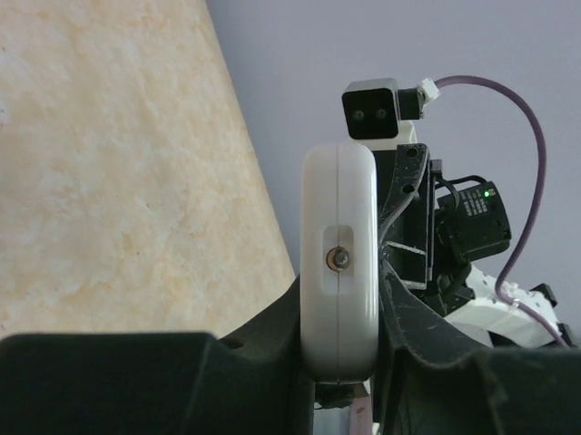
| width of the white oblong plastic remote | 17 millimeters. |
| object length the white oblong plastic remote | 54 millimeters. |
